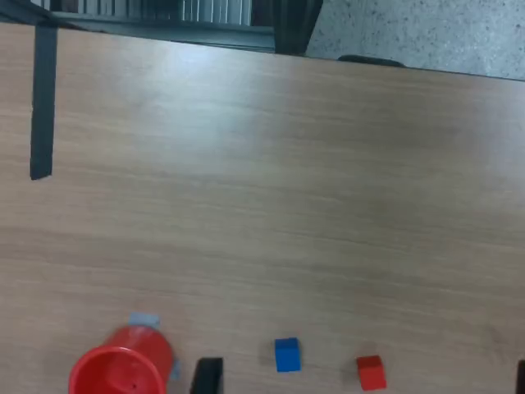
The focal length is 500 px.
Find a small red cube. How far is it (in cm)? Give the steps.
Position in the image: (371, 369)
Edges: (358, 374), (384, 371)
Span in pixels = sqrt((384 - 358)^2 + (374 - 371)^2) = 26 px
True span ≈ 2.7 cm
Distance from the camera = focal length * true span / span in pixels = 500 * 2.7 / 26 = 51.9 cm
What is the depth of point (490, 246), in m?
0.53
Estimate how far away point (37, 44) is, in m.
0.51
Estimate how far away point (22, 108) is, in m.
0.52
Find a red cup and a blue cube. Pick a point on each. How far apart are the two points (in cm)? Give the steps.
Red cup: at (130, 364), depth ≈ 55.5 cm
Blue cube: at (287, 348), depth ≈ 52.9 cm
Offset in the image plane ≈ 17.3 cm
Depth offset = 55.5 - 52.9 = 2.6 cm
Total distance = sqrt(offset in the image plane^2 + depth offset^2) = sqrt(17.3^2 + 2.6^2) = 17.5 cm
